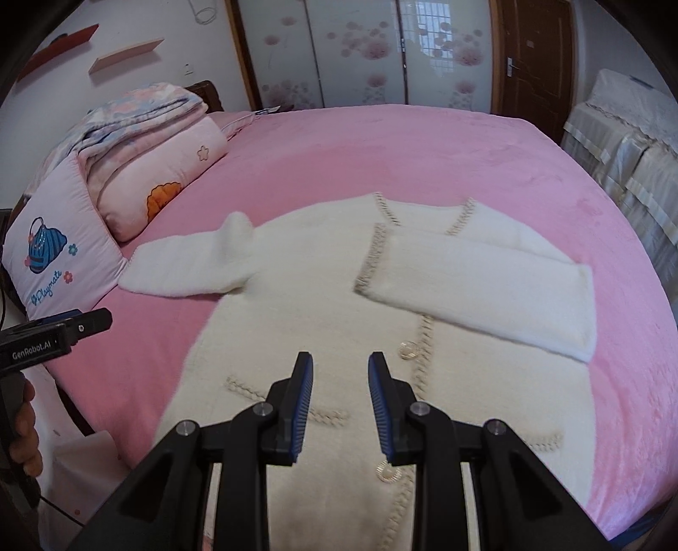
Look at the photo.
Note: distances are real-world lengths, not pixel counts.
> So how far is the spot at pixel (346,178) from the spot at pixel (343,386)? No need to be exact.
Estimated: 50 cm.
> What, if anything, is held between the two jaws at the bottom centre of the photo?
Nothing is held between the jaws.
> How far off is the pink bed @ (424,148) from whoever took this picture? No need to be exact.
It's roughly 70 cm from the lens.
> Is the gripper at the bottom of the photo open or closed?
Open
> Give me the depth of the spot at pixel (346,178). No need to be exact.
Close to 60 cm.
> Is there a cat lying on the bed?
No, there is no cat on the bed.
